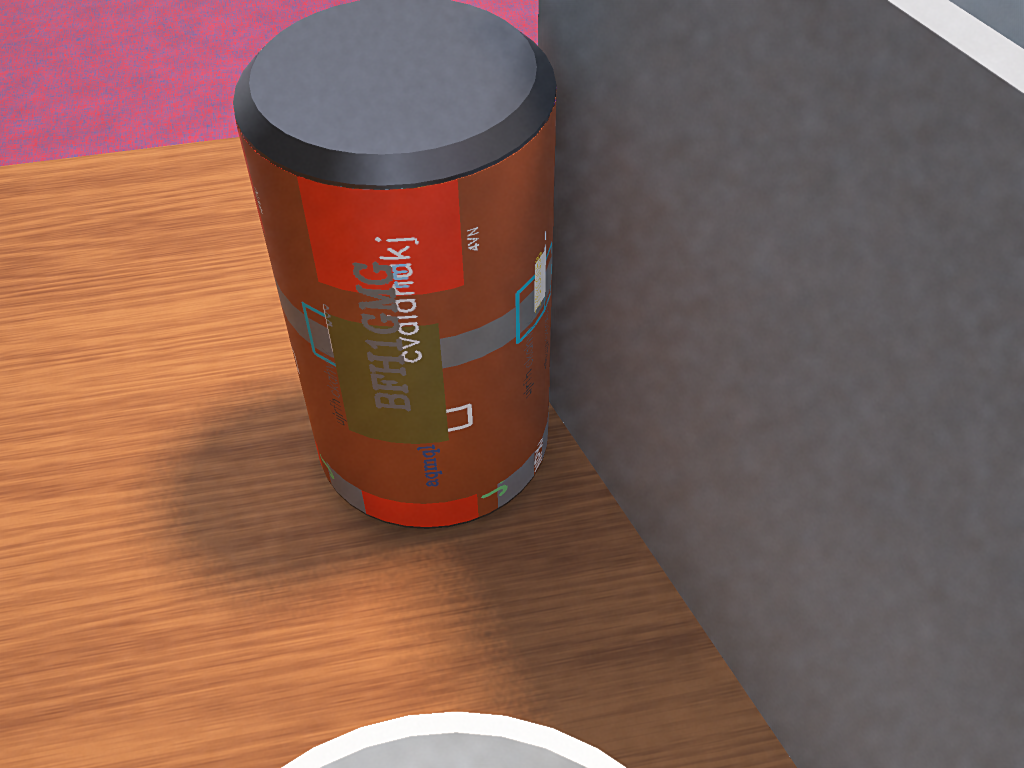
The distance from the camera to the can at (411, 247) is 0.20 meters.
The distance from the camera to pixel (397, 312) is 0.22 meters.
The distance from the camera to pixel (1005, 26) is 0.29 meters.
The distance from the camera to pixel (487, 100) is 0.20 meters.
